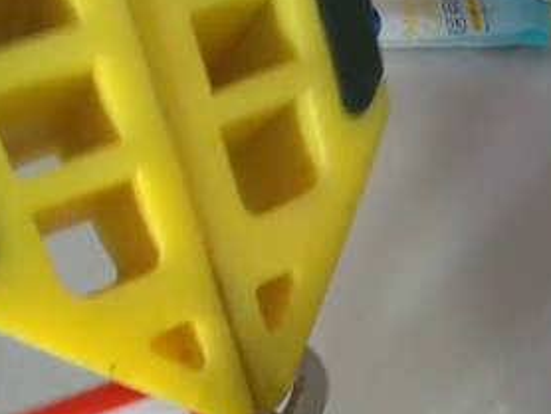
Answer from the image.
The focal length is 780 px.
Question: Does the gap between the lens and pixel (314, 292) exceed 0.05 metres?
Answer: yes

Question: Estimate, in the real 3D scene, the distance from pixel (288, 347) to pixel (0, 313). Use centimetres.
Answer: 3.1

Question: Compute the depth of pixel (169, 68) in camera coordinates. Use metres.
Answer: 0.073

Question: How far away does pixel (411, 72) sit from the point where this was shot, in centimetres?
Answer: 41.0

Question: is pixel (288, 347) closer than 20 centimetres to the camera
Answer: yes

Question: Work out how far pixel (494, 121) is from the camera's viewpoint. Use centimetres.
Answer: 39.9

